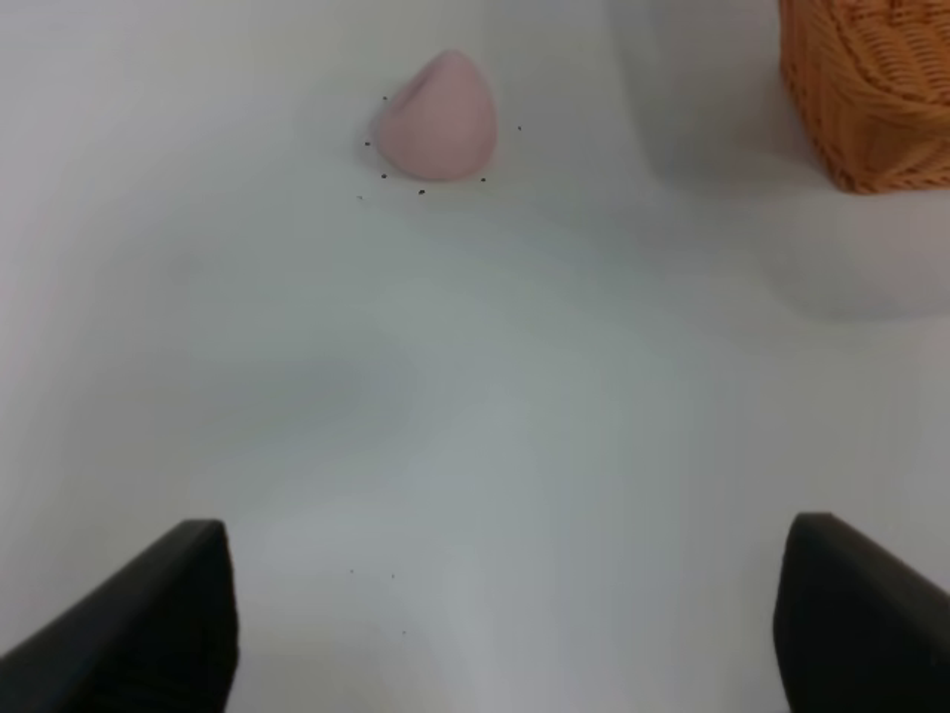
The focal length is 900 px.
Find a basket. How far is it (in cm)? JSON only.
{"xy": [875, 91], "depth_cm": 38.6}
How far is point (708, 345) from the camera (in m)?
0.426
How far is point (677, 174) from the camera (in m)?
0.484
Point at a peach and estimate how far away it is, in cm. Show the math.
Location: (440, 116)
Edge pixels: (398, 170), (487, 87)
Span in pixels = √((487 − 398)² + (170 − 87)²) = 122 px
Actual span ≈ 6.5 cm
Distance from the camera = focal length × actual span / span in pixels = 900 × 6.5 / 122 = 48.0 cm
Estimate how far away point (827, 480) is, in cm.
38.8
